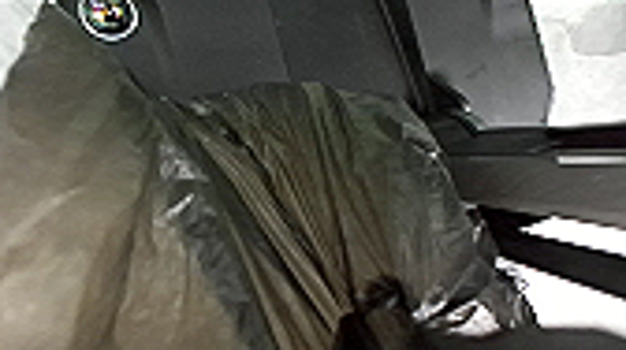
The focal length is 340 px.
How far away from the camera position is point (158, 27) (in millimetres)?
385

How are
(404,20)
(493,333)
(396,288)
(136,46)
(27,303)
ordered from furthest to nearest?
(404,20) > (136,46) > (396,288) > (27,303) > (493,333)

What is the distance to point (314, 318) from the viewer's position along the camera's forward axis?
0.385 feet

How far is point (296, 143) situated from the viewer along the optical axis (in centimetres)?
14.8

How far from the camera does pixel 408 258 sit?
0.12 m

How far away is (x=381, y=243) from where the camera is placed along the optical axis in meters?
0.13

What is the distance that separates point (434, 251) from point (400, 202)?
0.86 inches

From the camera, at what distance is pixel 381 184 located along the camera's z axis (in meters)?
0.14

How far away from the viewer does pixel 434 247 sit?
0.420 feet

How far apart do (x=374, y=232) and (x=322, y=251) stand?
0.069ft

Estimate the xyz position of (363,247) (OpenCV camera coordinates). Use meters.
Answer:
(0.019, 0.027, 0.126)

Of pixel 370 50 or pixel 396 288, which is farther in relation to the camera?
pixel 370 50

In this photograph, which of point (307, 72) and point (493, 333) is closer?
point (493, 333)

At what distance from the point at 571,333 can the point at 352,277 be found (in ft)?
0.24

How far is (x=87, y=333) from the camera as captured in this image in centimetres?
9.6

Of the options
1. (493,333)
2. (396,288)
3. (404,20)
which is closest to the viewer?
(493,333)

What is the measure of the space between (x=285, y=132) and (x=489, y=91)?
497mm

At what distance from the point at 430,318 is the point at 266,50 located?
38.4cm

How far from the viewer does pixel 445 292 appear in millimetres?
130

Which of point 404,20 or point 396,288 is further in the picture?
point 404,20

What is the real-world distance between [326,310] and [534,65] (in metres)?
0.62

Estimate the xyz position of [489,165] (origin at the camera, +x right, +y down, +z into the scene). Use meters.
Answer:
(0.114, -0.006, 0.217)

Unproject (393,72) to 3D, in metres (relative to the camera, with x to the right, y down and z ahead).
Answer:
(0.115, -0.148, 0.487)
